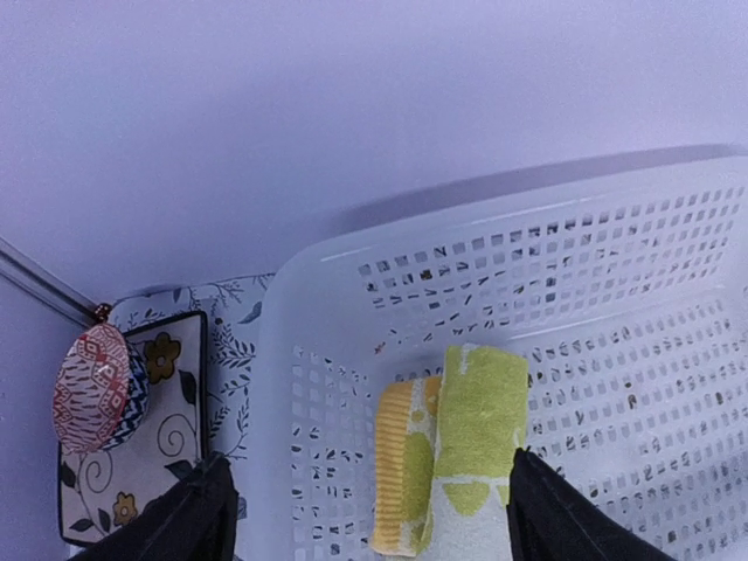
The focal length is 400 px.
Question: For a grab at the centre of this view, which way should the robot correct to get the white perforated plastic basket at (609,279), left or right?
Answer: Right

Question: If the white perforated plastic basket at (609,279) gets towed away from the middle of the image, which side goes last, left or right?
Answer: Left

